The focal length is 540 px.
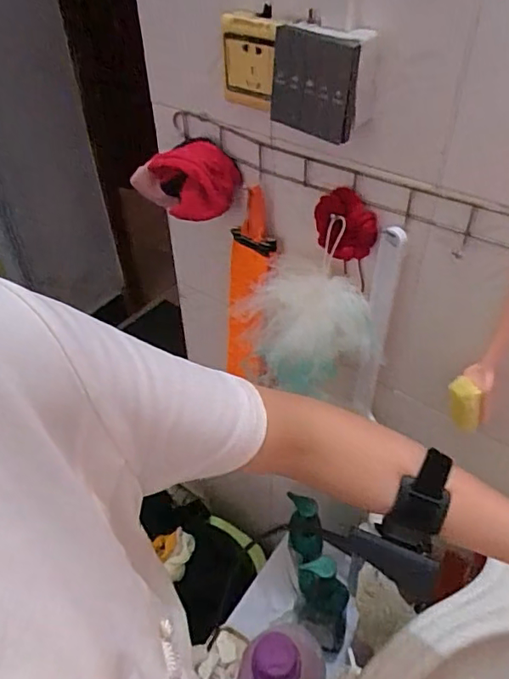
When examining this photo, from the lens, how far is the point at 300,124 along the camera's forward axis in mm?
514

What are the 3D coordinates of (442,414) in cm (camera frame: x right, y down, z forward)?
(23.7, 9.4, 67.7)

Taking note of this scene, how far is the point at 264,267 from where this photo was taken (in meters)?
0.664

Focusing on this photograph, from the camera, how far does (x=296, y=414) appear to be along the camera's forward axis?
0.397m

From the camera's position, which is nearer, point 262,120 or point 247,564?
point 262,120

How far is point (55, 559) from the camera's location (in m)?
0.239

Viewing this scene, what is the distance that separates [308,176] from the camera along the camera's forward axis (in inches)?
23.28

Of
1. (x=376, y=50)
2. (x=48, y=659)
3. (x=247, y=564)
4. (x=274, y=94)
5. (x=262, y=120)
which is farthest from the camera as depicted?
(x=247, y=564)

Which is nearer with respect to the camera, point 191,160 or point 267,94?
point 267,94

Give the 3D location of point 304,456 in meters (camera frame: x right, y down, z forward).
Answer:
(0.037, 0.086, 0.400)

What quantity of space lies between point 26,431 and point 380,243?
0.432 metres

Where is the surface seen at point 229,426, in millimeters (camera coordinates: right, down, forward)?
(-16, 54, 335)

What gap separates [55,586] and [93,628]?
0.033 metres

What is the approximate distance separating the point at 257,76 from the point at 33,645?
0.502 metres

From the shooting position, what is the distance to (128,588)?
29.4 cm

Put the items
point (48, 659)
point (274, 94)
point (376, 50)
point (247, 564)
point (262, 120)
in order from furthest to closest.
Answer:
point (247, 564) → point (262, 120) → point (274, 94) → point (376, 50) → point (48, 659)

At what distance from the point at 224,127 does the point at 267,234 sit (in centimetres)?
13.5

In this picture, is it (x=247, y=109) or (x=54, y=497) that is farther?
(x=247, y=109)

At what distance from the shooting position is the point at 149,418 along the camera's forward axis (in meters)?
0.292

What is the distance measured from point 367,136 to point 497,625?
0.531 meters

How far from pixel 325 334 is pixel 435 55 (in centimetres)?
29.8

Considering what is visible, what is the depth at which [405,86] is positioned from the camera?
18.60 inches

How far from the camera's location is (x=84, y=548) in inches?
10.08
